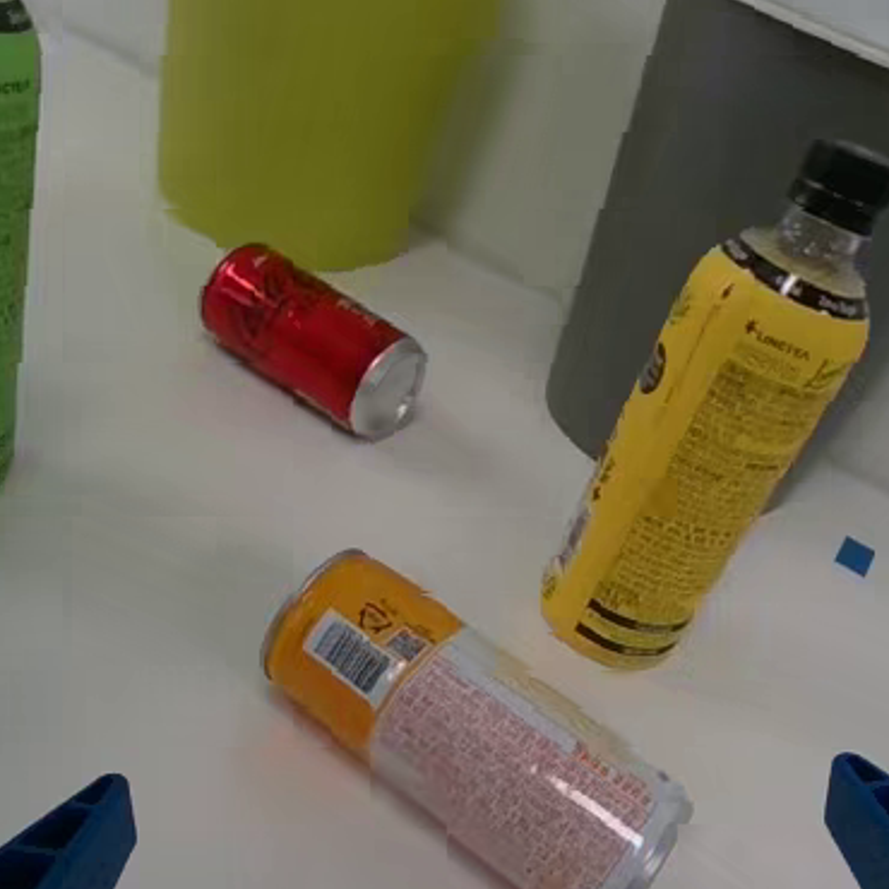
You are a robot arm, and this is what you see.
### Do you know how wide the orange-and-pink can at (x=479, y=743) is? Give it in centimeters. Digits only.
5.3

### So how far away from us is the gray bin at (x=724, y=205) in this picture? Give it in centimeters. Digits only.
41.6

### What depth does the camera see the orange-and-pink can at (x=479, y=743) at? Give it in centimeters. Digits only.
26.6

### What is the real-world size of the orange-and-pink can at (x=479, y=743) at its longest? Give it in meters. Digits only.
0.132

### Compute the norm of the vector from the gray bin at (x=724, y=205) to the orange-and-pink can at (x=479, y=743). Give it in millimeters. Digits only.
274

